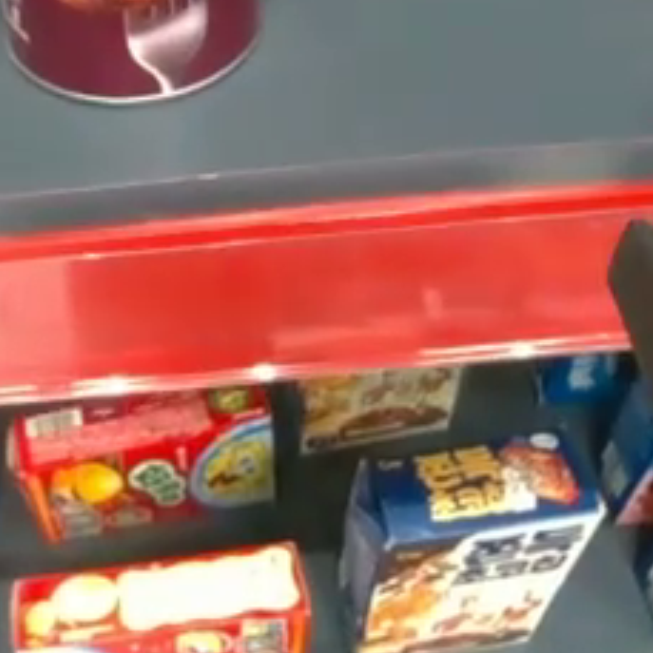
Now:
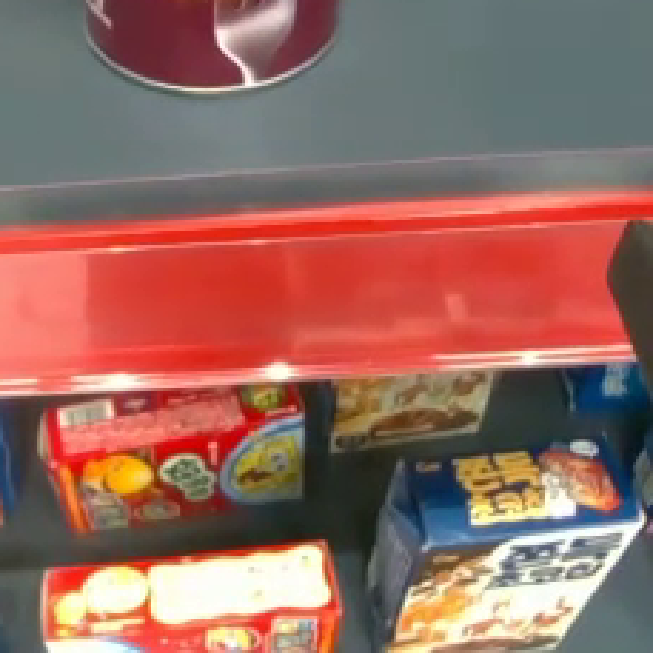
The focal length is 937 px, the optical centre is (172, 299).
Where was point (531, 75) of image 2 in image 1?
[448, 75]
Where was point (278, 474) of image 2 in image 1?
[248, 477]
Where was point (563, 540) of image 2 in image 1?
[524, 533]
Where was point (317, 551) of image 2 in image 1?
[286, 553]
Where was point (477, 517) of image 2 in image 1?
[439, 513]
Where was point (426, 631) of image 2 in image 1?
[396, 629]
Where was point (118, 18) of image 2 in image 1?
[33, 32]
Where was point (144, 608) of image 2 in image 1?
[113, 615]
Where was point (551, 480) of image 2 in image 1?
[512, 474]
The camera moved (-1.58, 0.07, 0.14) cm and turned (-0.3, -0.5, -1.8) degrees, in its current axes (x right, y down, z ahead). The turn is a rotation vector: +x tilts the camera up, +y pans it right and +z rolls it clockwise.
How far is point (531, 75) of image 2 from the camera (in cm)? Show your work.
Same point in image 1: (448, 75)
Lens distortion: small
Corrected for the turn = (448, 75) rotated by (0.3, 0.5, 1.8) degrees = (464, 78)
Disparity in x = 464 − 531 = -67 px
Pixels from centre = 464 − 172 = 292 px
Depth = (focal length × move right − pixels from centre × move ahead) ÷ disparity = (937 × (-1.58) − 292 × 0.14) ÷ (-67) = (-1480.46 − 40.88) ÷ (-67) = -1521.34 ÷ (-67) = 22.7 cm
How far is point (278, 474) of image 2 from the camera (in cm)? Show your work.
Same point in image 1: (248, 477)
Lens distortion: small
Corrected for the turn = (248, 477) rotated by (0.3, 0.5, 1.8) degrees = (251, 474)
Disparity in x = 251 − 278 = -27 px
Pixels from centre = 251 − 172 = 79 px
Depth = (focal length × move right − pixels from centre × move ahead) ÷ disparity = (937 × (-1.58) − 79 × 0.14) ÷ (-27) = (-1480.46 − 11.06) ÷ (-27) = -1491.52 ÷ (-27) = 55.2 cm
